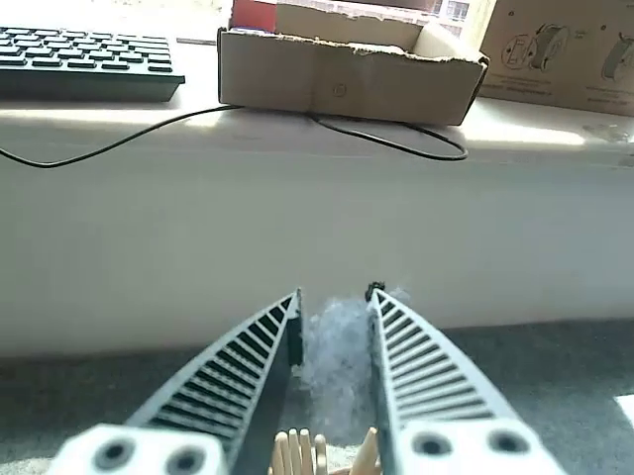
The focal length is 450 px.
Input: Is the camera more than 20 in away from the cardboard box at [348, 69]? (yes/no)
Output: no
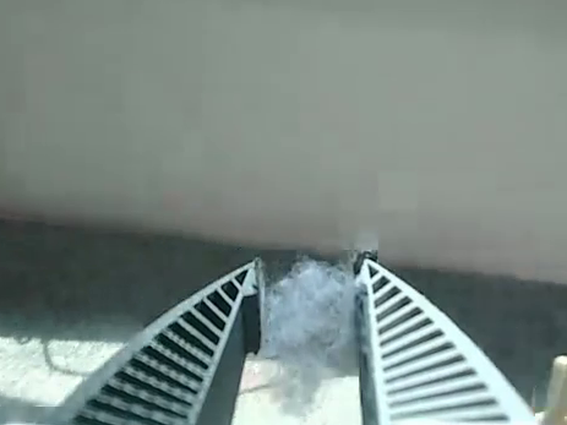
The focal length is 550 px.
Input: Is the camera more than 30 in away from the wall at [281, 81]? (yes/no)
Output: no
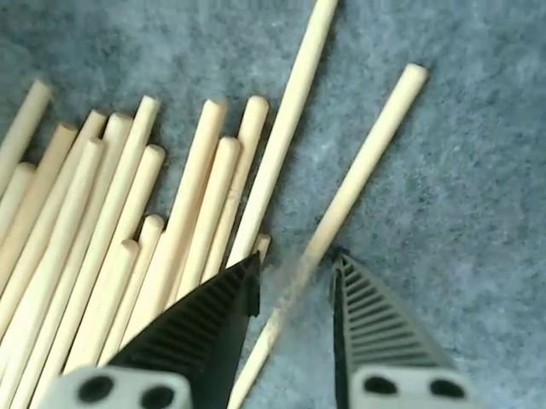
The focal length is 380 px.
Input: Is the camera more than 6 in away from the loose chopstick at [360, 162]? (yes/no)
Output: no
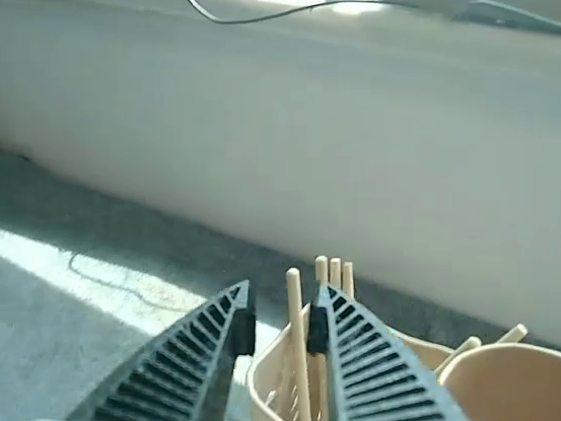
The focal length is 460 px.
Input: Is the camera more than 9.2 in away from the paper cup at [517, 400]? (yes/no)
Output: no
